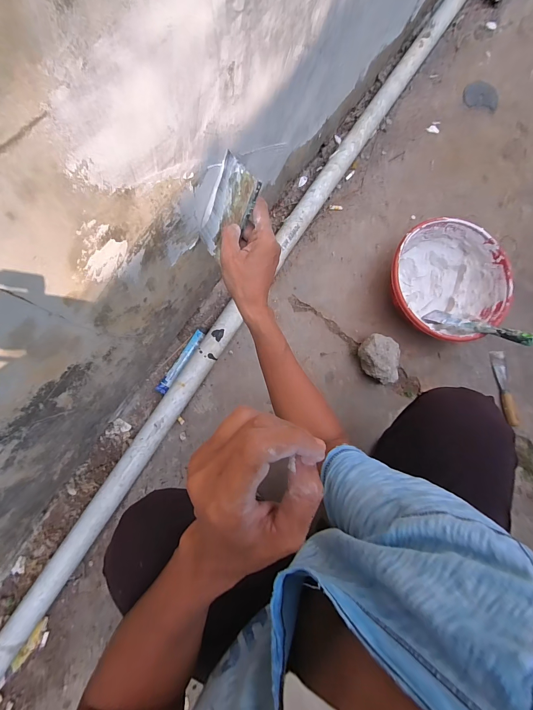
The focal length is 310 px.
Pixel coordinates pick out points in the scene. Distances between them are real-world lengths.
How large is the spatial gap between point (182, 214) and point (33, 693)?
3.005 ft

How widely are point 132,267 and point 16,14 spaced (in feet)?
0.714

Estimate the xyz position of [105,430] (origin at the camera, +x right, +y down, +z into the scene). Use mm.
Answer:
(-333, 158, 634)

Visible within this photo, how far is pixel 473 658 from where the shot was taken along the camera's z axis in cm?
15.9

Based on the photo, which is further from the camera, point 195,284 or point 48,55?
point 195,284

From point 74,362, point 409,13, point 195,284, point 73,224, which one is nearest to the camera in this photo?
point 73,224

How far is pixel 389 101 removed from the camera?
28.83 inches

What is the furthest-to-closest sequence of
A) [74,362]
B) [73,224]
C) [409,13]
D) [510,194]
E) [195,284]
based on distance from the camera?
[510,194] > [409,13] > [195,284] > [74,362] > [73,224]

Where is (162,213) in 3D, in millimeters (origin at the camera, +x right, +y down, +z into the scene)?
(-116, -158, 342)

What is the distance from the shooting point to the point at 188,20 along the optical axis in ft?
0.742

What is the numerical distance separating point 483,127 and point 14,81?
1.076m

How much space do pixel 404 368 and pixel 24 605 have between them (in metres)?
0.870

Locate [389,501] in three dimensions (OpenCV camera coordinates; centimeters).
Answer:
(10.5, 12.6, 26.3)

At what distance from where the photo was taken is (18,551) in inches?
23.76

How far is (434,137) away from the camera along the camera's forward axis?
78.9 cm

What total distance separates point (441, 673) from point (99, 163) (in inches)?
15.61

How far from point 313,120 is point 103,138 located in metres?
0.493

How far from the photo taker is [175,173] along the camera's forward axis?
319 mm

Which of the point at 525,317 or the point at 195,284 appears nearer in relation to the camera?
the point at 195,284

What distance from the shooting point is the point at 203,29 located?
0.797ft

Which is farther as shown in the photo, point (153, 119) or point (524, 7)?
point (524, 7)

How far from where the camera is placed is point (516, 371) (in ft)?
2.430

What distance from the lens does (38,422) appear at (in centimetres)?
38.5
